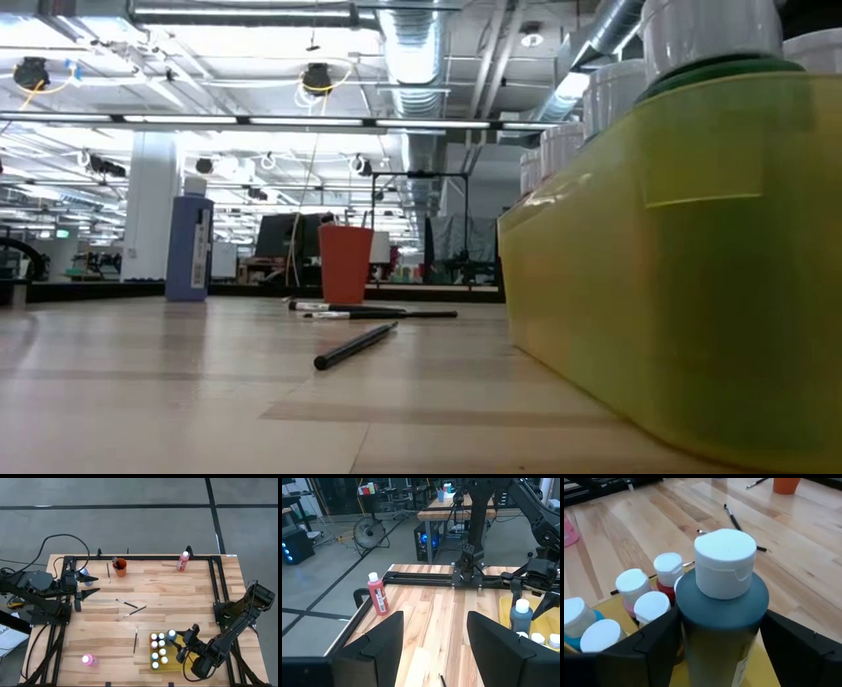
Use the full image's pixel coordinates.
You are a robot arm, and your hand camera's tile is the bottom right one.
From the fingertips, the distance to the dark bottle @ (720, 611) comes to 2.3 cm.
